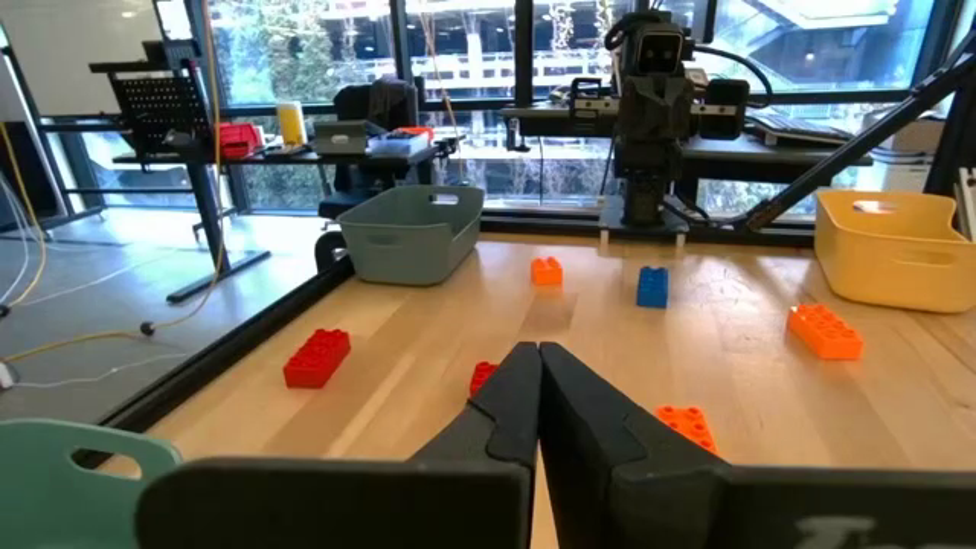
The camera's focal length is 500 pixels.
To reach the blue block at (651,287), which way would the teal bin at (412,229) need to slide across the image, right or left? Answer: Right.
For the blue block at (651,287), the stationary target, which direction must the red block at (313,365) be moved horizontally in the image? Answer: Right.
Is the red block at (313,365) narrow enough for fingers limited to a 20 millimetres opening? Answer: No.
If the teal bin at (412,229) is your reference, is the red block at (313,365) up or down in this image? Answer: Down.
